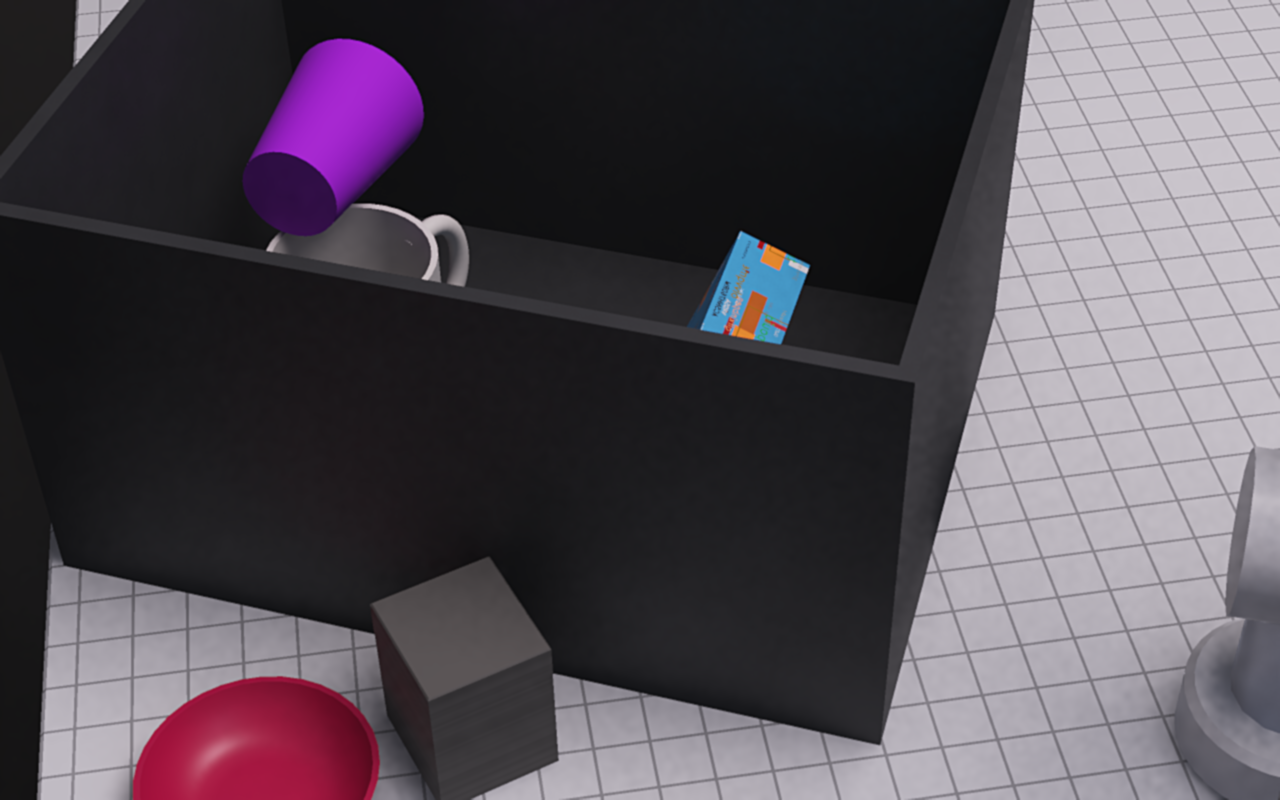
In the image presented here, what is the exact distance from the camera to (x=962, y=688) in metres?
0.993

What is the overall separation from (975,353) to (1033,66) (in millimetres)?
318

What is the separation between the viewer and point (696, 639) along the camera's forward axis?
3.139ft

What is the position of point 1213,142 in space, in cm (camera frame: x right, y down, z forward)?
(33.6, -15.1, 128.4)

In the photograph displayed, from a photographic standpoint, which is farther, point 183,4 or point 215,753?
point 183,4

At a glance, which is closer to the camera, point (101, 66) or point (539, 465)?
point (539, 465)

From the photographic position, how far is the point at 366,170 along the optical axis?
106.6cm

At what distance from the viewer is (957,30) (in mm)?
1056

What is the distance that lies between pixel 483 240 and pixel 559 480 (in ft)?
1.116

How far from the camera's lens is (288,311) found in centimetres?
89.0

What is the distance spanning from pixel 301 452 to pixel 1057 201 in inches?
19.87

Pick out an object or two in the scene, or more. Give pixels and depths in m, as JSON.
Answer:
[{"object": "box", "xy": [466, 681], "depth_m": 0.901}]

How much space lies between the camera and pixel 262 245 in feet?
3.932

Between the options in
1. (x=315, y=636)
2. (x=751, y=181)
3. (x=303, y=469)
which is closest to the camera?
(x=303, y=469)

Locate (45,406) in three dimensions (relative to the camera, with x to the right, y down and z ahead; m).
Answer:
(-0.265, 0.003, 0.977)

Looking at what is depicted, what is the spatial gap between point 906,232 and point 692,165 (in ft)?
0.387

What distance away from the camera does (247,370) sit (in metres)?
0.922

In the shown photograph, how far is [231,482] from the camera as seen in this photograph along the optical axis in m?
0.975
